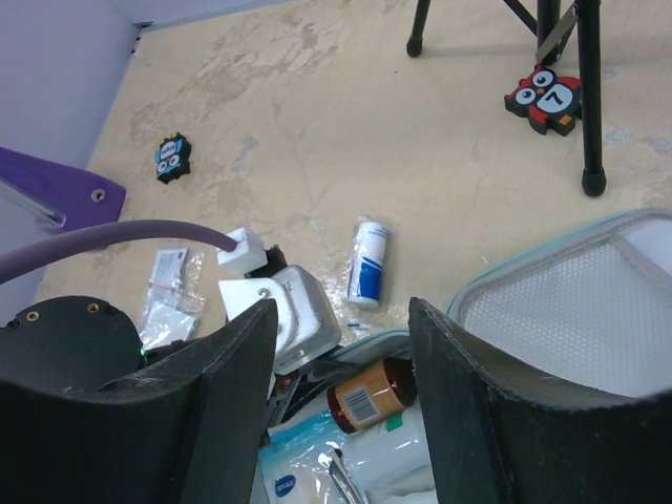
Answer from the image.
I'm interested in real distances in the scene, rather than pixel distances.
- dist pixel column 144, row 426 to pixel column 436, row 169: 0.417 m
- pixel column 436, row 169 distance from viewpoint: 0.434 m
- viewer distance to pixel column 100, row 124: 0.780 m
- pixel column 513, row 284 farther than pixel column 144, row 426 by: 0.283 m
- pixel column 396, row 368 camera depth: 0.345 m
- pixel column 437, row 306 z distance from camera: 0.391 m
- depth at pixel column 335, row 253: 0.454 m
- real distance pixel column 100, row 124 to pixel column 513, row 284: 0.800 m
